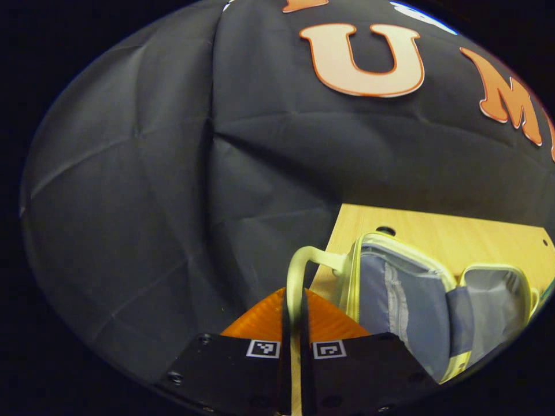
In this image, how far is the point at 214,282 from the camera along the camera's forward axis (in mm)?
590

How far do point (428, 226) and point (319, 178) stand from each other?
1.247 feet

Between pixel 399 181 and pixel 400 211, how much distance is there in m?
0.11

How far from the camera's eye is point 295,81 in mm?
402

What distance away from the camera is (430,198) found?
0.44 metres

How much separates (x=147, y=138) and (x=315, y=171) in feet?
1.68

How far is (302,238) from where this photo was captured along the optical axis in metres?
0.62

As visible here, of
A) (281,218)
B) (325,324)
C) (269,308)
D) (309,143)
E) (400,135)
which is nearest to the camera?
(325,324)

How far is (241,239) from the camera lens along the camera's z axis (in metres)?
0.64

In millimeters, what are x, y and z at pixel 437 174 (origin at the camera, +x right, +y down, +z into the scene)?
(466, -118, 383)

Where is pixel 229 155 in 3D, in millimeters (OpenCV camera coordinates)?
(-158, -192, 568)

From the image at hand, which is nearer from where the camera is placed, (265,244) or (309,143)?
(309,143)

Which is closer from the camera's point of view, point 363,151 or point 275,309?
point 275,309

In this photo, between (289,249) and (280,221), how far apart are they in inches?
4.49

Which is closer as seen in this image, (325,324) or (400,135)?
(325,324)

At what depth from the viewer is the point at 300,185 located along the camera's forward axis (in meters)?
0.60

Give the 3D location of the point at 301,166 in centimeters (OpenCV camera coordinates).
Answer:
(7.4, -15.0, 56.5)

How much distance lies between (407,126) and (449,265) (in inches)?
16.13

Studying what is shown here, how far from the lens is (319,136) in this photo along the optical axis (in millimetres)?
484

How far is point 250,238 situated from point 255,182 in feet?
0.73

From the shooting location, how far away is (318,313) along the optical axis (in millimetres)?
95

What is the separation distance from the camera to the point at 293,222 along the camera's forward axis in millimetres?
626

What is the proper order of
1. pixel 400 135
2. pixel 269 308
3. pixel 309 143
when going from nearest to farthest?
pixel 269 308, pixel 400 135, pixel 309 143
